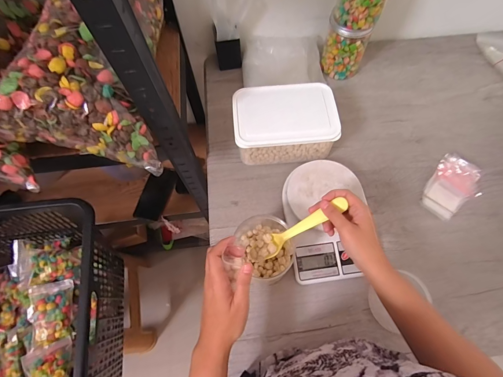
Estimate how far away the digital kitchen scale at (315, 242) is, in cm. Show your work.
Opposite edges: (322, 159), (322, 282)
True size ≈ 21.8 cm
Size in pixels = 282 − 159 = 123 px
Focal length ≈ 290 px
Distance from the camera = focal length × true size / size in pixels = 290 × 21.8 / 123 = 51.4 cm
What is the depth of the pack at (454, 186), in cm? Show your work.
Opposite edges: (467, 161), (435, 214)
True size ≈ 11.6 cm
Size in pixels = √((467 − 435)² + (214 − 161)²) = 62 px
Distance from the camera = focal length × true size / size in pixels = 290 × 11.6 / 62 = 54.3 cm
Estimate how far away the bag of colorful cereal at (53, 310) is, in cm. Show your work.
Opposite edges: (46, 283), (46, 347)
True size ≈ 12.8 cm
Size in pixels = 347 − 283 = 64 px
Distance from the camera = focal length × true size / size in pixels = 290 × 12.8 / 64 = 58.0 cm
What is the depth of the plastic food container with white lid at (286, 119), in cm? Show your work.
Opposite edges: (233, 124), (341, 124)
True size ≈ 20.6 cm
Size in pixels = 341 − 233 = 108 px
Distance from the camera = focal length × true size / size in pixels = 290 × 20.6 / 108 = 55.3 cm
